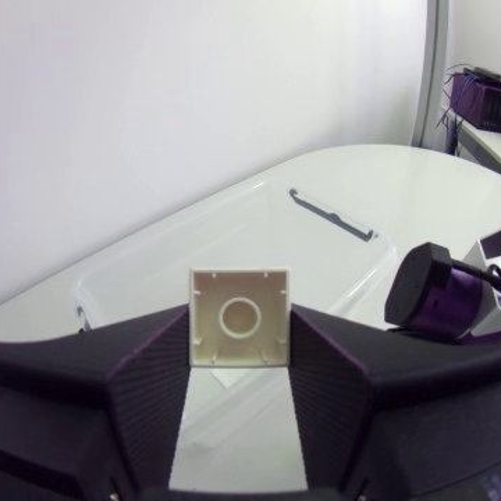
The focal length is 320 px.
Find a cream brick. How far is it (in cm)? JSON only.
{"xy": [241, 319], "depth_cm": 9.8}
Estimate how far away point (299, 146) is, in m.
0.85
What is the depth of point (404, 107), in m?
1.18
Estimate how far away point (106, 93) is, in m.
0.47
